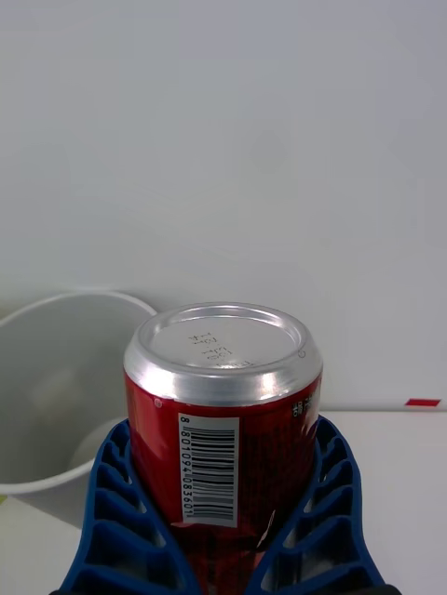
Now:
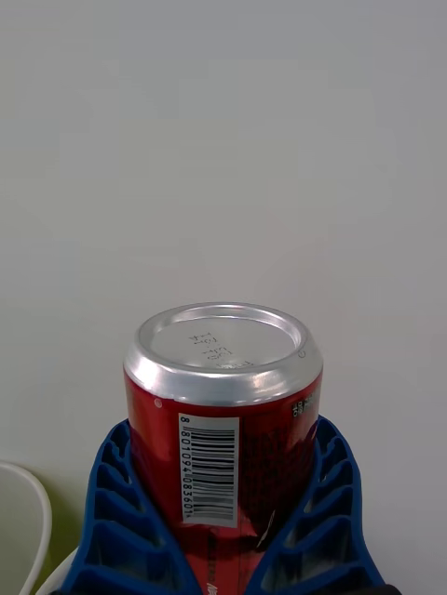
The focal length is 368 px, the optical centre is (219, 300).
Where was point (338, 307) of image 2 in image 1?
[124, 133]
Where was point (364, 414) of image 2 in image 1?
[165, 217]
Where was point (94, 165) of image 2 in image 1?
out of view
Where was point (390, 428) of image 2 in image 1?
[185, 225]
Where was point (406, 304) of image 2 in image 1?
[171, 126]
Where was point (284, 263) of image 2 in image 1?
[74, 99]
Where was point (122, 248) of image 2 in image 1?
out of view
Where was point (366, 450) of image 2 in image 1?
[175, 244]
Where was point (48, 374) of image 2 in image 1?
out of view
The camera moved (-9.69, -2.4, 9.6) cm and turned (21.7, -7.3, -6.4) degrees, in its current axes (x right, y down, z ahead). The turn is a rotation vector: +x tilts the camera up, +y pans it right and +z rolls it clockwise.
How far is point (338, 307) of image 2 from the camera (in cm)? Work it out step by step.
Same point in image 1: (124, 133)
Lens distortion: small
With the camera's turn undone = (124, 133) rotated by (-21.7, 7.3, 6.4) degrees = (189, 278)
Shift in x = 189 − 338 = -149 px
Pixels from centre = 189 − 219 = -30 px
Depth = (focal length × move right − pixels from centre × move ahead) / shift = (368 × (-9.69) − (-30) × 9.6) / (-149) = (-3565.92 − (-288)) / (-149) = -3277.92 / (-149) = 22.0 cm
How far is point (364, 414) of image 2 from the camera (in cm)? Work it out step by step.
Same point in image 1: (165, 217)
Lens distortion: small
With the camera's turn undone = (165, 217) rotated by (-21.7, 7.3, 6.4) degrees = (215, 355)
Shift in x = 215 − 364 = -149 px
Pixels from centre = 215 − 219 = -4 px
Depth = (focal length × move right − pixels from centre × move ahead) / shift = (368 × (-9.69) − (-4) × 9.6) / (-149) = (-3565.92 − (-38.4)) / (-149) = -3527.52 / (-149) = 23.7 cm
